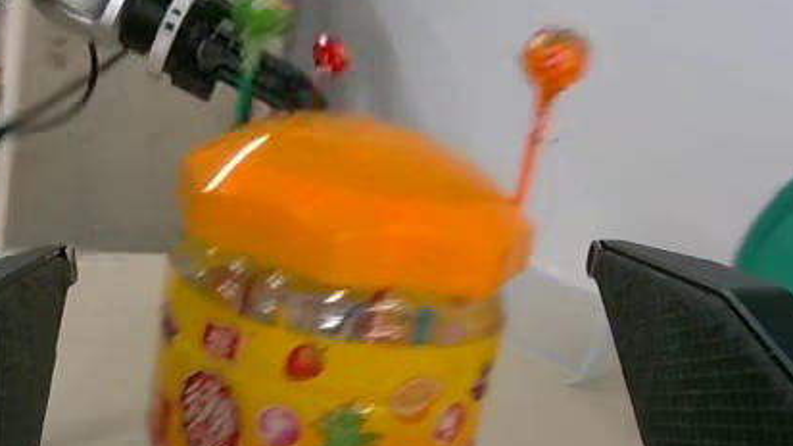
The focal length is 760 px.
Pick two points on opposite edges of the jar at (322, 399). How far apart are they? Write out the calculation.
Physical size ≈ 12.7 cm
Edge pixels: (156, 376), (479, 421)
Size in pixels = √((479 - 156)² + (421 - 376)²) = 326 px
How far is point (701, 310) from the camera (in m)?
0.077
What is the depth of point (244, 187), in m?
0.258
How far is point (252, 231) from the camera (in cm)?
25.6
